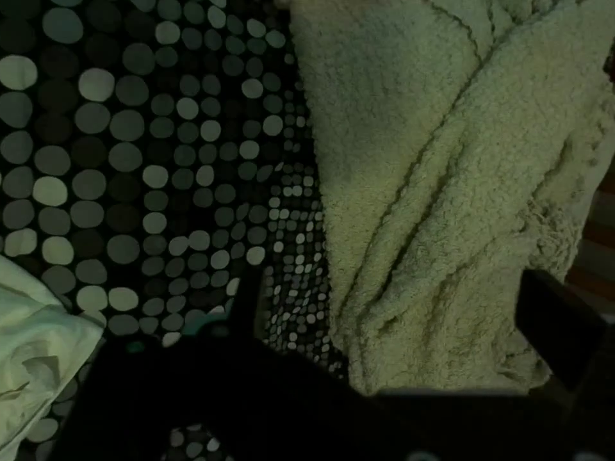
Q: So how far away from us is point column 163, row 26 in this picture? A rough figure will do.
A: 0.43 m.
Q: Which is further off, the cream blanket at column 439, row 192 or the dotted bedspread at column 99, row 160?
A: The cream blanket.
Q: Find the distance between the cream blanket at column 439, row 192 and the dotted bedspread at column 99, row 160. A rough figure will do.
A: 0.37 m.
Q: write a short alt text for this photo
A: a dim view from above of a fuzzy pale blanket lying next to dark fabric covered in a spotted pattern.
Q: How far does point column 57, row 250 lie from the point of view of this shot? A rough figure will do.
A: 0.43 m.
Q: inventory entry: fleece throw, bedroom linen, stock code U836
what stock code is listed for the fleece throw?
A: the stock code listed for the fleece throw is U836.
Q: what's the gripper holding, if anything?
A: nothing that can be seen
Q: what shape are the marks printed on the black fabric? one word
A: round
